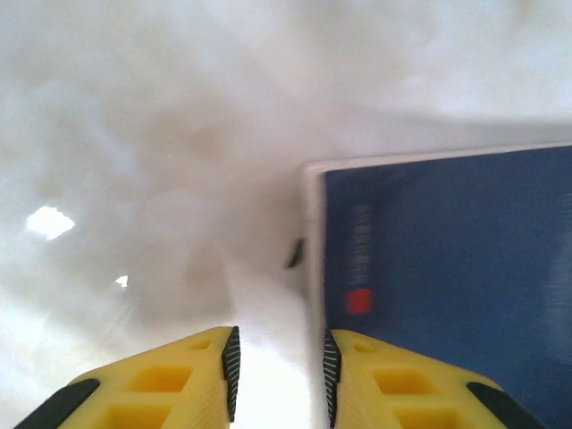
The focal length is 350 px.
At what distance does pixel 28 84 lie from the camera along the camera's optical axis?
3.23 inches

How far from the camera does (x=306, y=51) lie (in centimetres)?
9.1

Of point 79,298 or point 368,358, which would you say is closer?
point 368,358

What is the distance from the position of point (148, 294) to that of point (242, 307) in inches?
1.06

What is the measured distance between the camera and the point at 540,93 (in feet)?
0.346

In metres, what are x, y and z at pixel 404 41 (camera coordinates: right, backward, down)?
(0.034, -0.095, -0.048)

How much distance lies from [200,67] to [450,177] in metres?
0.077

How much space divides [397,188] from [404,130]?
0.055 feet

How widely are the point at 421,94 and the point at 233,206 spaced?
6.2 centimetres

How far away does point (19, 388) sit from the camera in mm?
98

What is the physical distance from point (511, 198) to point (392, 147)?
0.043m

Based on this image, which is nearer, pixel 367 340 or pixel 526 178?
pixel 367 340

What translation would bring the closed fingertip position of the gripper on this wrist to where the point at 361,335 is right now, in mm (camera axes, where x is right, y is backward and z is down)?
(19, 10, -6)

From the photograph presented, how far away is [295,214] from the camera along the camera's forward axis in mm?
101

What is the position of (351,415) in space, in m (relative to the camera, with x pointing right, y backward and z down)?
(0.014, -0.068, 0.039)

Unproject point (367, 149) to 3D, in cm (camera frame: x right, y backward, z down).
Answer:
(2.5, -10.0, -1.9)

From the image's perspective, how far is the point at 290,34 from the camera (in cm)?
9.0

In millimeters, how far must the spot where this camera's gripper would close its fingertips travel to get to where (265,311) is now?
14

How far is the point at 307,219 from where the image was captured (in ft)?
0.331

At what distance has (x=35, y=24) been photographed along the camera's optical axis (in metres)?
0.080

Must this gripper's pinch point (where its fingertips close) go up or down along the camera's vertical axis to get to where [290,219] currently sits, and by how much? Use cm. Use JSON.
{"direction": "up", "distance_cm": 3.4}

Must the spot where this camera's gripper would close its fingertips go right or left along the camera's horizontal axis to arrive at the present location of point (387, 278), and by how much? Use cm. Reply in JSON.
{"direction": "right", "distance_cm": 3.2}

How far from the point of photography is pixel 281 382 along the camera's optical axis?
0.368 ft

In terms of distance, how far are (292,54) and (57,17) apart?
5.6 centimetres
